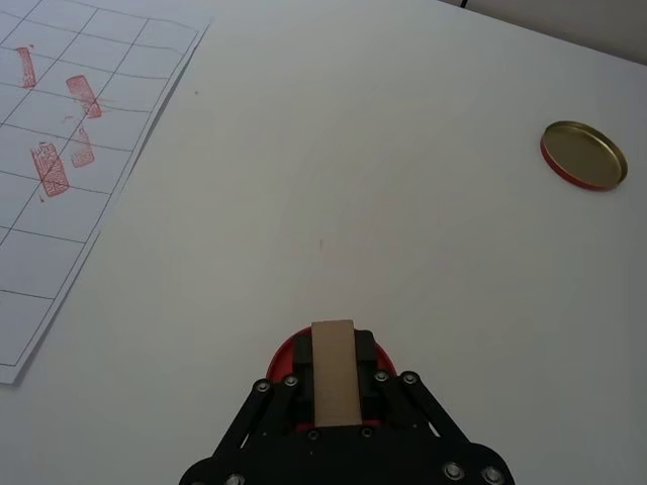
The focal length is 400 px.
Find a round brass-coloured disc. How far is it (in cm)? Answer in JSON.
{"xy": [578, 152], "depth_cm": 29.9}
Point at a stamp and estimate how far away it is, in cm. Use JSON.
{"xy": [48, 164], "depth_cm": 23.0}
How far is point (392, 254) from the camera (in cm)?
23.7
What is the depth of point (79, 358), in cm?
18.3
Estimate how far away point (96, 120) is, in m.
0.250
